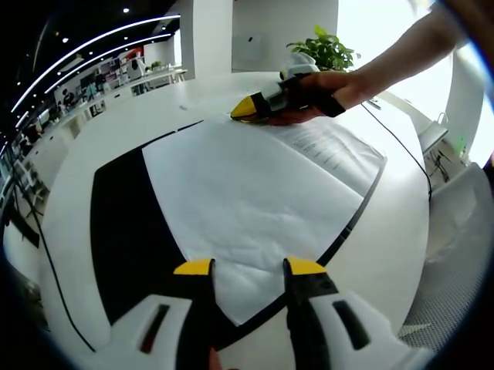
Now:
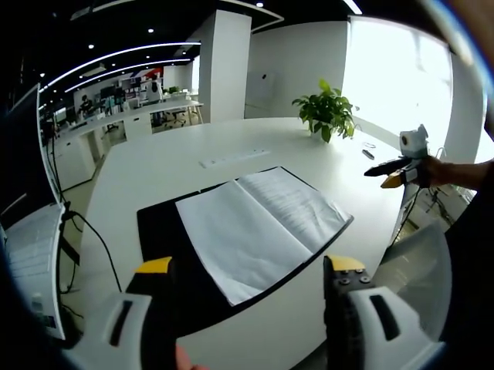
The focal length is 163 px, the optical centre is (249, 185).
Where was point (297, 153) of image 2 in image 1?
hidden
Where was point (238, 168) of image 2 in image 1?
[227, 104]
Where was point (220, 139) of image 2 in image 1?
[205, 87]
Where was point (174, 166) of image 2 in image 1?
[148, 116]
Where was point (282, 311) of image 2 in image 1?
hidden
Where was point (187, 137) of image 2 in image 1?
[168, 91]
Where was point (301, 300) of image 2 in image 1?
[365, 281]
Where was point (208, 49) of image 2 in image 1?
[188, 18]
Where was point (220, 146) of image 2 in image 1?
[205, 91]
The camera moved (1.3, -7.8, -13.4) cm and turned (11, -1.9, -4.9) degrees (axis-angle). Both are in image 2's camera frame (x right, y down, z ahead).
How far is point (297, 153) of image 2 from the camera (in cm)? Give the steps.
In image 1: hidden, so can't triangulate
Depth ≈ 70.7 cm
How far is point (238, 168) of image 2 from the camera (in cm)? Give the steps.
In image 1: (227, 104)
Lens distortion: too large to triangulate
Depth ≈ 55.4 cm
